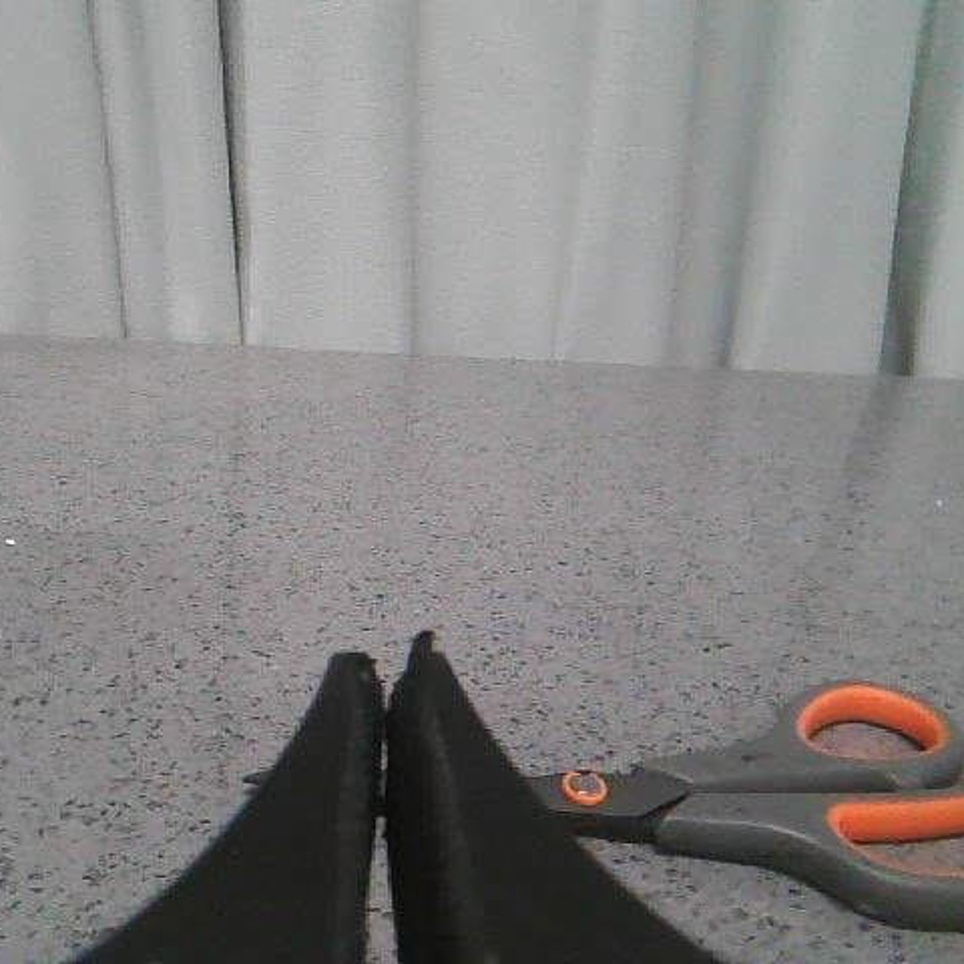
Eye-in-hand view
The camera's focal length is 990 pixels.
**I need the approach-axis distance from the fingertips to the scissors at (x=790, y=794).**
about 96 mm

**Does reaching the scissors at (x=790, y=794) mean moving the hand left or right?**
right

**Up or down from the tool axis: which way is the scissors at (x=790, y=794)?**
down

